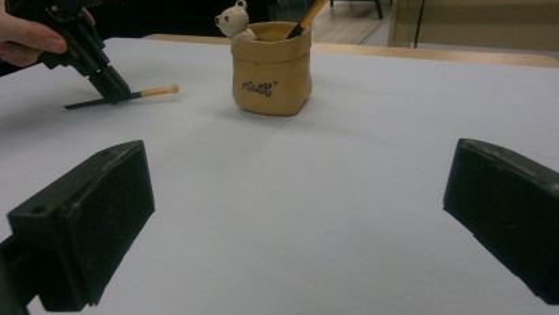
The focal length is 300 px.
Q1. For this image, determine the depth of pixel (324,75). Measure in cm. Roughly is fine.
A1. about 38 cm

